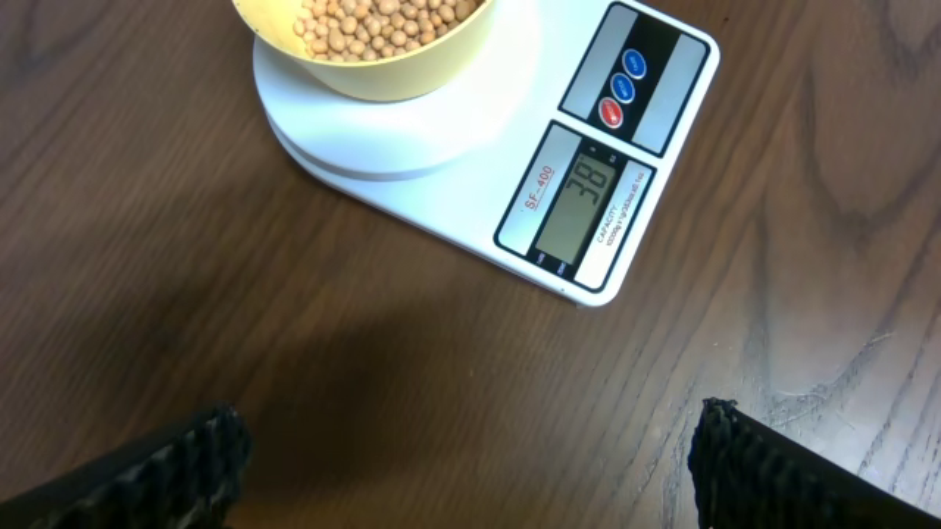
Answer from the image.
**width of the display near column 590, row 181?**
1.9 cm

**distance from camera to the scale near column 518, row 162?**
22.5 cm

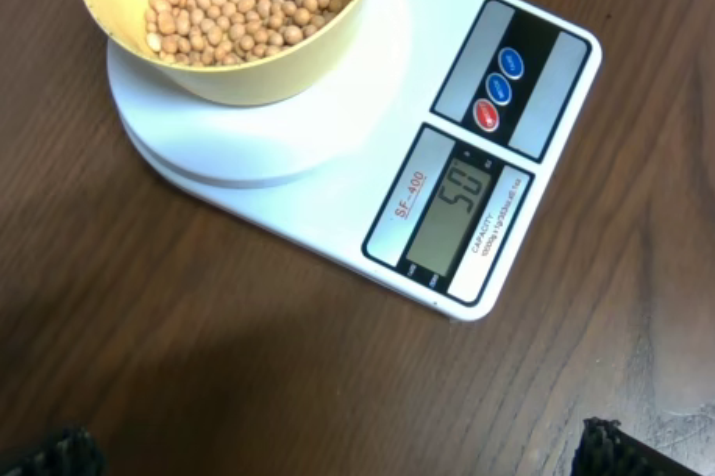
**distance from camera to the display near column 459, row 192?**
22.4 cm

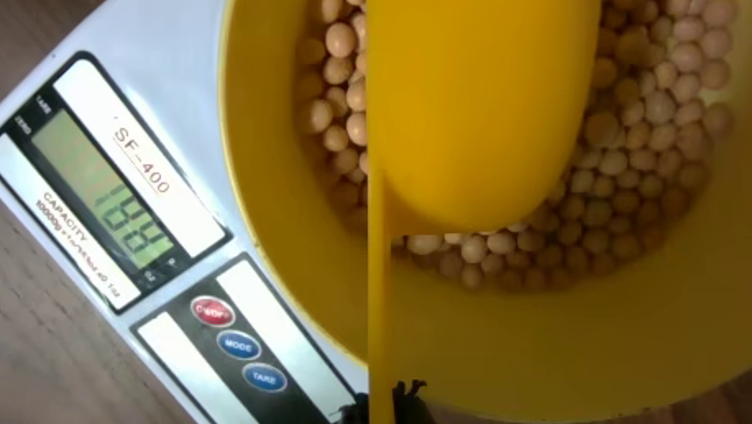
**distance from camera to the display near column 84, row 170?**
16.4 cm

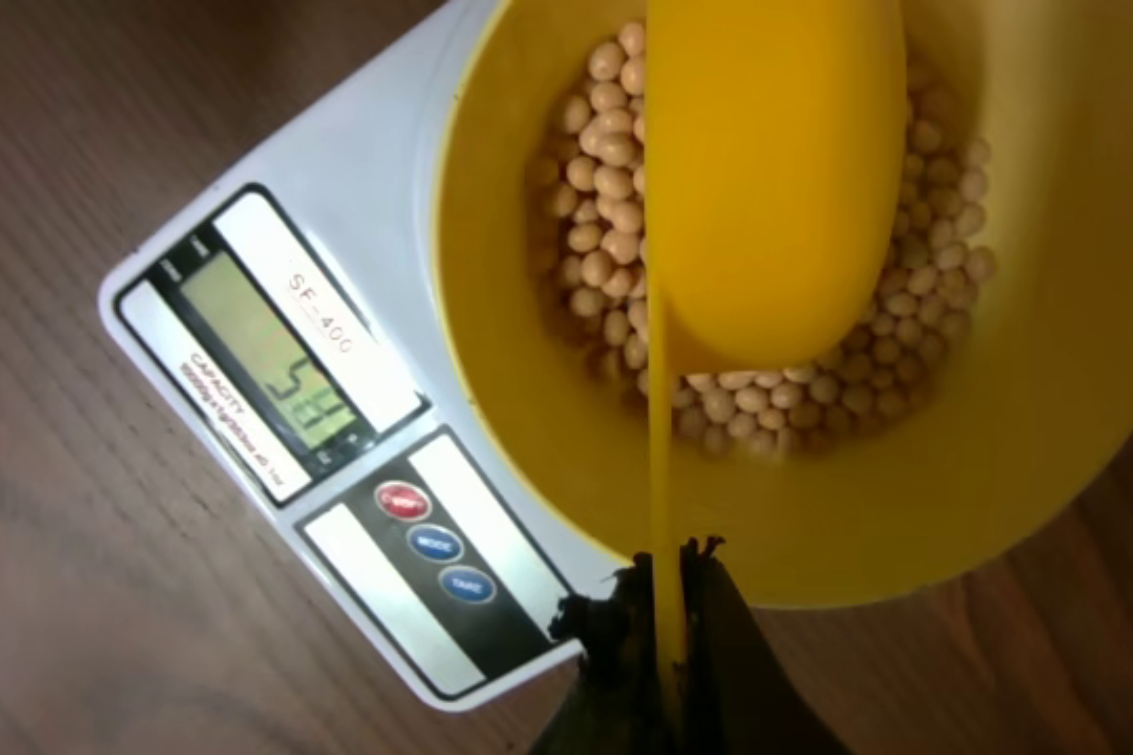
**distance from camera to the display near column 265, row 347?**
17.1 cm

